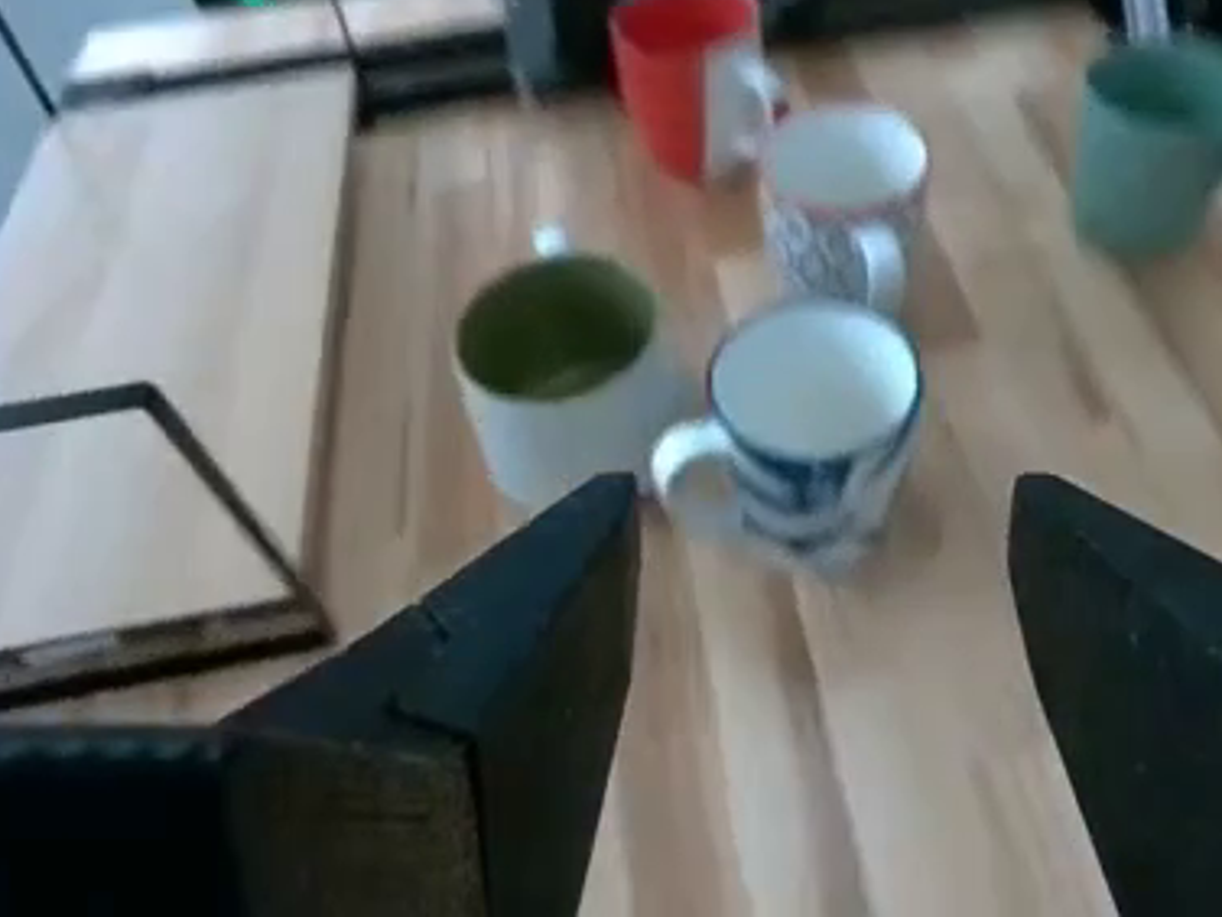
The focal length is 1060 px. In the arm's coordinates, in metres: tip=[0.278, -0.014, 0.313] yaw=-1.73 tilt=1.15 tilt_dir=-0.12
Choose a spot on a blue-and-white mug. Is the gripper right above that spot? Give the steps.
Blue-and-white mug: pixel (807, 430)
Where the gripper would land: below the picture
Offset right in the picture ~ -0.006 m
Offset up in the picture ~ 0.215 m
Picture right, in the arm's axes = (cos(yaw), sin(yaw)) = (cos(-1.73), sin(-1.73)) = (-0.159, -0.987)
Picture up, in the arm's axes = (-sin(yaw), cos(yaw)) = (0.987, -0.159)
Move = offset right * picture right + offset up * picture up = -0.006 * (-0.159, -0.987) + 0.215 * (0.987, -0.159) = (0.213, -0.028) m
Target = tip + move = (0.278, -0.014) + (0.213, -0.028) = (0.491, -0.042) m
Distance to move = sqrt(0.213**2 + (-0.028)**2) = 0.215 m
Lined up (within 0.02 m)? 0.215 >= 0.02, so no
